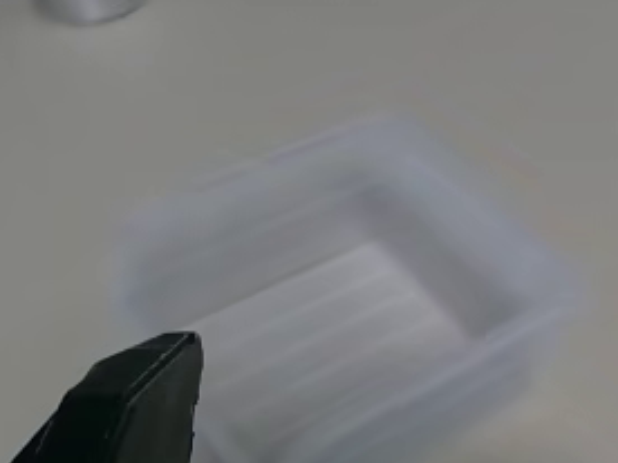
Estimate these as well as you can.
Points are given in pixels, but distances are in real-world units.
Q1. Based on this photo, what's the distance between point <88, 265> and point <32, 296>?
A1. That's roughly 2.3 cm.

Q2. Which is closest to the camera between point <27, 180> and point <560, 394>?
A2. Point <560, 394> is the nearer one.

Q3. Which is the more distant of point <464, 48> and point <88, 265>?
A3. Point <464, 48> is further away.

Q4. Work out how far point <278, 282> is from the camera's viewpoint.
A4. Maybe 31.7 cm.

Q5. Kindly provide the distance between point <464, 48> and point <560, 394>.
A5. I'd say 22.3 cm.

